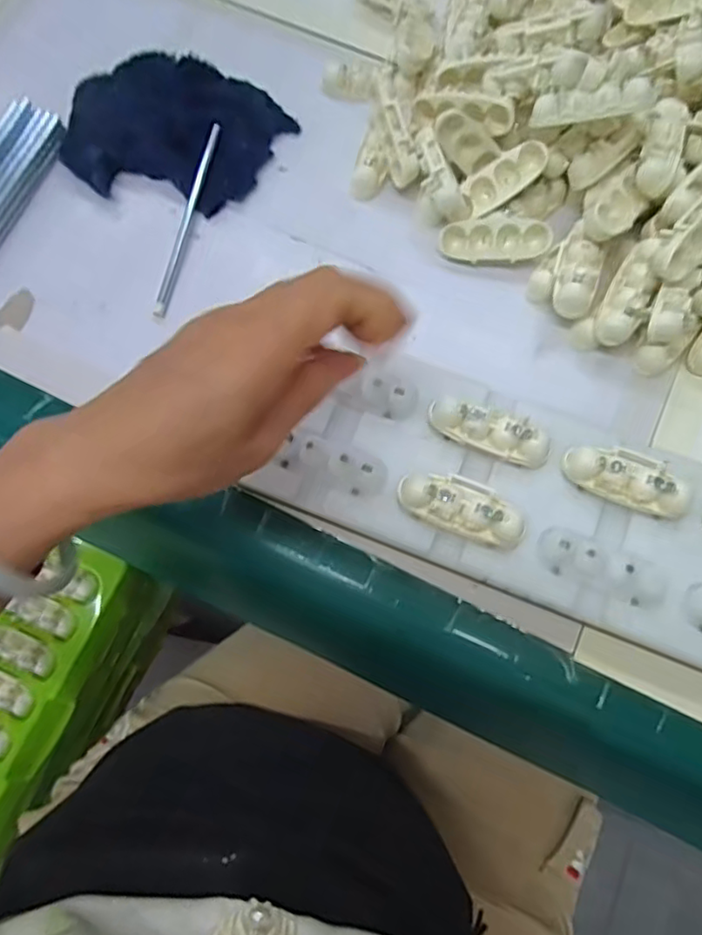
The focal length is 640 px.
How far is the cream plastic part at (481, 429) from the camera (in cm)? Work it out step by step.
Edges: (428, 411), (549, 450)
True size ≈ 6.6 cm
Size in pixels = √((549 - 428)² + (450 - 411)²) = 127 px
Distance = focal length × true size / size in pixels = 640 × 6.6 / 127 = 33.3 cm
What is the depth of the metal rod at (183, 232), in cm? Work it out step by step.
Edges: (219, 125), (157, 319)
True size ≈ 12.7 cm
Size in pixels = √((219 - 157)² + (319 - 125)²) = 204 px
Distance = focal length × true size / size in pixels = 640 × 12.7 / 204 = 39.8 cm
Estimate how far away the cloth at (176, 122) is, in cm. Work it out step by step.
Edges: (65, 132), (300, 131)
True size ≈ 15.3 cm
Size in pixels = √((300 - 65)² + (132 - 131)²) = 235 px
Distance = focal length × true size / size in pixels = 640 × 15.3 / 235 = 41.7 cm
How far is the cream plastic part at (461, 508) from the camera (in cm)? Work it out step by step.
Edges: (398, 484), (524, 531)
True size ≈ 6.7 cm
Size in pixels = √((524 - 398)² + (531 - 484)²) = 134 px
Distance = focal length × true size / size in pixels = 640 × 6.7 / 134 = 32.0 cm
